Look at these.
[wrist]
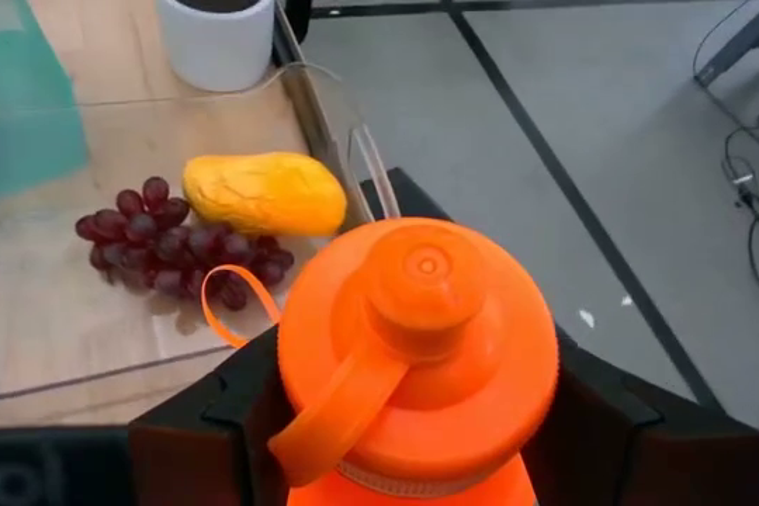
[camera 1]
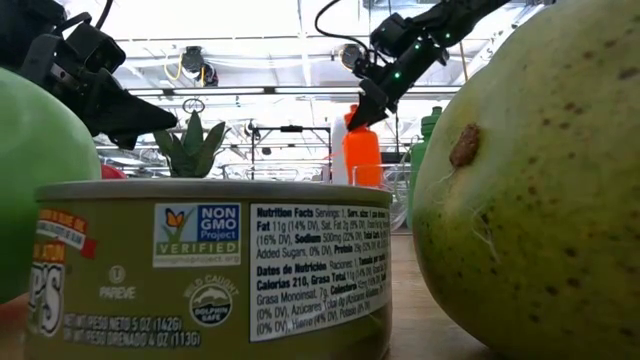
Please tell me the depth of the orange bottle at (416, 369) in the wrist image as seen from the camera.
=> 2.7 inches.
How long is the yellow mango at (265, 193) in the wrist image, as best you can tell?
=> 4.3 inches.
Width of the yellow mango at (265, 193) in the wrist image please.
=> 2.1 inches.
